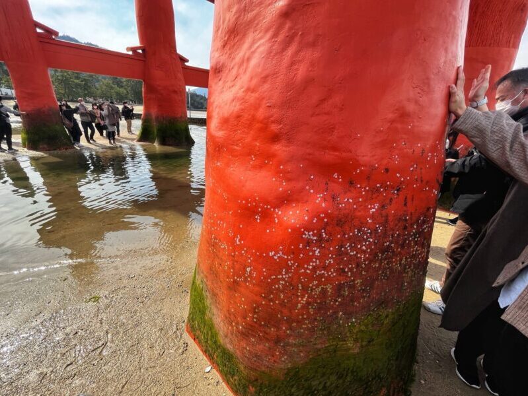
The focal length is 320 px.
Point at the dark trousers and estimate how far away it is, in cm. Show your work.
Pixel: (460, 245)
Opposite edges: (441, 284), (471, 224)
Apparent size = √((471 - 441)² + (284 - 224)²) = 67 px
Actual size ≈ 51.0 cm
Depth = focal length × actual size / apparent size = 320 × 51.0 / 67 = 243.6 cm
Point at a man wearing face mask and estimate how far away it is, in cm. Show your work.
Pixel: (470, 202)
Opposite edges: (440, 313), (490, 70)
Apparent size = √((490 - 440)² + (313 - 70)²) = 248 px
Actual size ≈ 158.4 cm
Depth = focal length × actual size / apparent size = 320 × 158.4 / 248 = 204.4 cm
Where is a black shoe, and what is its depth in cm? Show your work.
Pixel: (467, 373)
Opposite edges: (451, 350), (480, 388)
Apparent size = √((480 - 451)² + (388 - 350)²) = 48 px
Actual size ≈ 30.9 cm
Depth = focal length × actual size / apparent size = 320 × 30.9 / 48 = 206.0 cm
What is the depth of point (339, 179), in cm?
154.7
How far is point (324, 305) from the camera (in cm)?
168.4
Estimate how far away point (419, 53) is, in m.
1.486
